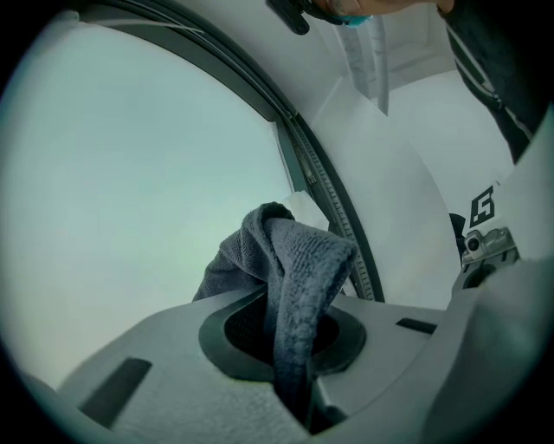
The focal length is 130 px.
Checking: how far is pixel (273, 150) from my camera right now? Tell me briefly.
Somewhere near 415 mm.
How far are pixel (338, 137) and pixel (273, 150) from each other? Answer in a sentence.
That's roughly 229 mm.
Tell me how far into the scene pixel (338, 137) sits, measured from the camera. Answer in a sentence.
Pixel (338, 137) sits about 381 mm away.
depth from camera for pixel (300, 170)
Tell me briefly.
Estimated at 393 mm.
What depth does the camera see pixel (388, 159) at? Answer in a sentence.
That's 298 mm.
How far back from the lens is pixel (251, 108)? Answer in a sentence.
Pixel (251, 108) sits about 395 mm away.
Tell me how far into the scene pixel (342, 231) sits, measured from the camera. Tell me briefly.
322 mm.
